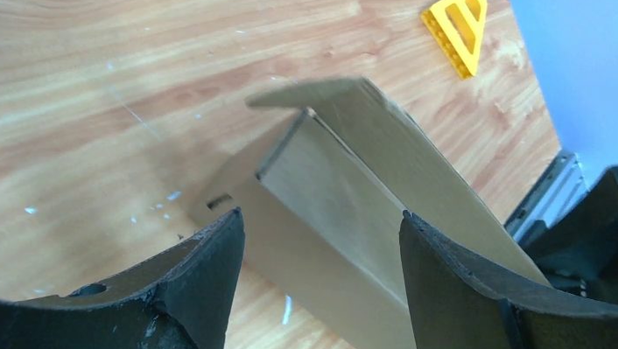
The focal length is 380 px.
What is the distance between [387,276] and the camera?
0.19 m

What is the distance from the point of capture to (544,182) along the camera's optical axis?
0.55 meters

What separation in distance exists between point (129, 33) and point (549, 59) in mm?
627

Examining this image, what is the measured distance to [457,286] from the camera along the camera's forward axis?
0.09 metres

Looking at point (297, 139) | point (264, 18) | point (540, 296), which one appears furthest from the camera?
point (264, 18)

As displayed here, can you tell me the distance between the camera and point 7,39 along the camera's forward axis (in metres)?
0.20

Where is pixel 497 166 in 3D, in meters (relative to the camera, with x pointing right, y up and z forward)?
(0.239, 0.010, 0.468)

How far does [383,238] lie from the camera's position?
7.51 inches

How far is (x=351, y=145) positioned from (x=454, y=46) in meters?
0.31

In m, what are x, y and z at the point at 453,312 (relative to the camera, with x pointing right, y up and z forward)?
(0.034, -0.033, 0.088)

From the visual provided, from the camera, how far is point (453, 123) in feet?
1.39

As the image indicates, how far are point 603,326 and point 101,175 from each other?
8.95 inches

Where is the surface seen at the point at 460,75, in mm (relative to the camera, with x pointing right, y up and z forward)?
(182, 119, 444)

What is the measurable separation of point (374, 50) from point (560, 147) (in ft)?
1.41

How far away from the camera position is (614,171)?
161 millimetres

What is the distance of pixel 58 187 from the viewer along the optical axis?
201 millimetres

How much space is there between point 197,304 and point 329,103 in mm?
101

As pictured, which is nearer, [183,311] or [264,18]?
[183,311]

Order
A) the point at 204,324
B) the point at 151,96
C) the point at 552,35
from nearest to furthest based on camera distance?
the point at 204,324, the point at 151,96, the point at 552,35

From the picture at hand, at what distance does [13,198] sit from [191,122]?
100mm

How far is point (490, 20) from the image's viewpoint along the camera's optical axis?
51.4 centimetres

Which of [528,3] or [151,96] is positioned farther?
[528,3]

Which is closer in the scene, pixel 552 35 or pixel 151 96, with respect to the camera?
pixel 151 96
